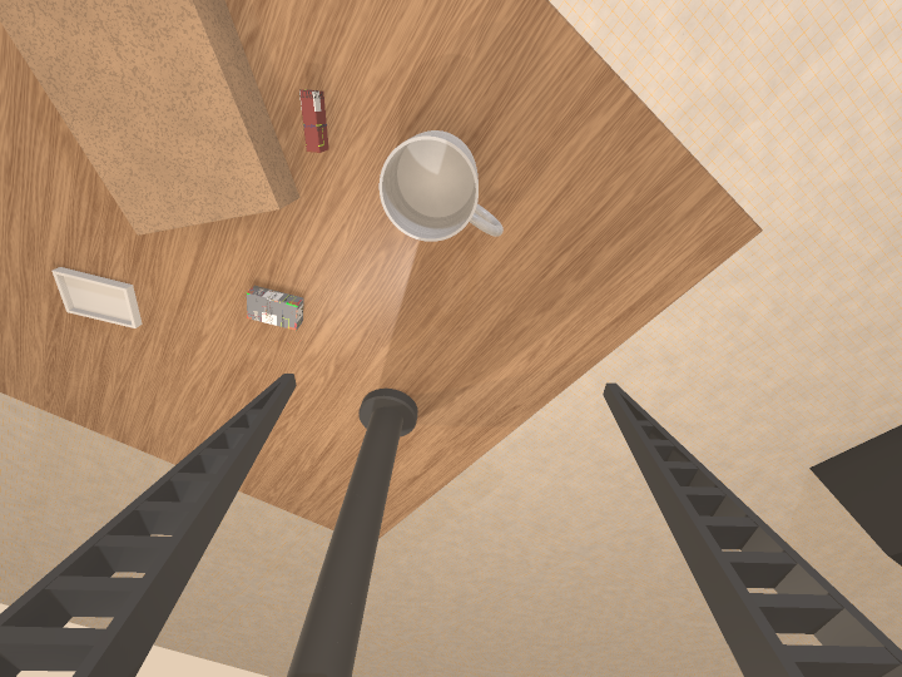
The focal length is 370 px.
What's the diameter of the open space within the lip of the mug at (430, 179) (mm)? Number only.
84
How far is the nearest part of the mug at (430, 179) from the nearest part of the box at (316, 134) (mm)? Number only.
70
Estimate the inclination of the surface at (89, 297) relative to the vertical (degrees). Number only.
90
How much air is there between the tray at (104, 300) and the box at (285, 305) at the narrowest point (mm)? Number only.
159
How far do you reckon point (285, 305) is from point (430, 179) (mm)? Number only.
236
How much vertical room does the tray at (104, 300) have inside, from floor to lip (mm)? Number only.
8
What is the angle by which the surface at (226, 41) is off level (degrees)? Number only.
90
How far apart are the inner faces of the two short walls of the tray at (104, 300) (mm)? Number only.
81
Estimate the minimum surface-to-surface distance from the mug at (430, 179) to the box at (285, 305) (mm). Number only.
185
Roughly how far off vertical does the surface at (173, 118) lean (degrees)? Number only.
90
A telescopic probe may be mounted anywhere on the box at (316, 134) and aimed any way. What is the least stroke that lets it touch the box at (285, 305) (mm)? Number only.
182
